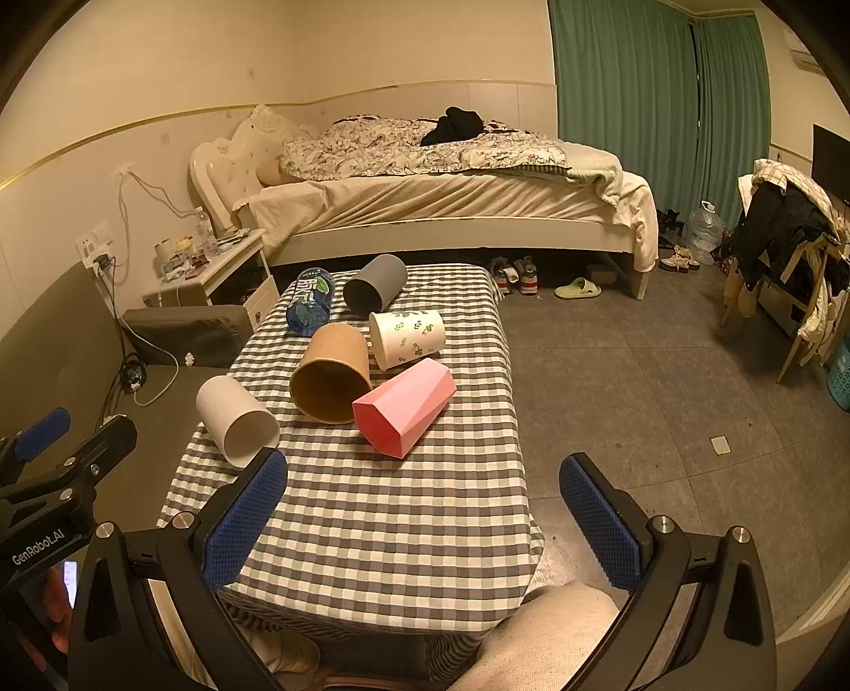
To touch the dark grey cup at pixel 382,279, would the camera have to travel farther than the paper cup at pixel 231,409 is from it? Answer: yes
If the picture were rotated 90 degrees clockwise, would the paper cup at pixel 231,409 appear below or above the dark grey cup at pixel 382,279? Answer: above
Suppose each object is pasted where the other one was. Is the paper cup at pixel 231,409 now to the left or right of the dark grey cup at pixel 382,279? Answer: right
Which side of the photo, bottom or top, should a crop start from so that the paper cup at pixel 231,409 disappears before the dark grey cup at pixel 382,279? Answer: bottom
